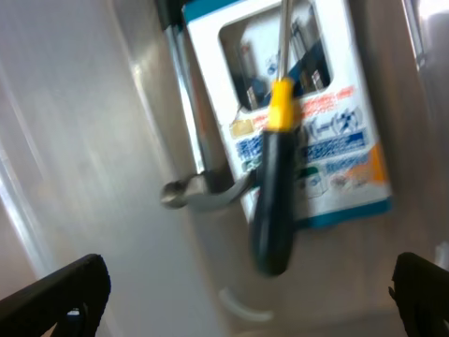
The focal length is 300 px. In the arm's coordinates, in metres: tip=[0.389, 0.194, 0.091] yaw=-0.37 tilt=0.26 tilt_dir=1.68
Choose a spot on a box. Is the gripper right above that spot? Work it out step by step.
Box: pixel (342, 182)
Spot straight below the gripper: (259, 214)
Gap right in the image ≈ 0.041 m
Gap up in the image ≈ 0.016 m
Image right, in the arm's axes = (cos(yaw), sin(yaw)) = (cos(-0.37), sin(-0.37)) = (0.932, -0.362)
Image up, in the arm's axes = (-sin(yaw), cos(yaw)) = (0.362, 0.932)
Move = gap right × image right + gap up × image up = 0.041 × (0.932, -0.362) + 0.016 × (0.362, 0.932) = (0.044, 0.000) m
Target = tip + move = (0.389, 0.194) + (0.044, 0.000) = (0.433, 0.194) m
Distance to move = √(0.044² + 0.000²) = 0.044 m
Lined up (within 0.02 m)? 0.044 ≥ 0.02, so no
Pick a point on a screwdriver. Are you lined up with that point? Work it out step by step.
Screwdriver: pixel (271, 229)
Spot straight below the gripper: (259, 214)
Gap right in the image ≈ 0.006 m
Gap up in the image ≈ -0.008 m
Image right, in the arm's axes = (cos(yaw), sin(yaw)) = (cos(-0.37), sin(-0.37)) = (0.932, -0.362)
Image up, in the arm's axes = (-sin(yaw), cos(yaw)) = (0.362, 0.932)
Move = gap right × image right + gap up × image up = 0.006 × (0.932, -0.362) + (-0.008) × (0.362, 0.932) = (0.003, -0.010) m
Target = tip + move = (0.389, 0.194) + (0.003, -0.010) = (0.392, 0.184) m
Distance to move = √(0.003² + (-0.010)²) = 0.010 m
Lined up (within 0.02 m)? 0.010 < 0.02, so yes
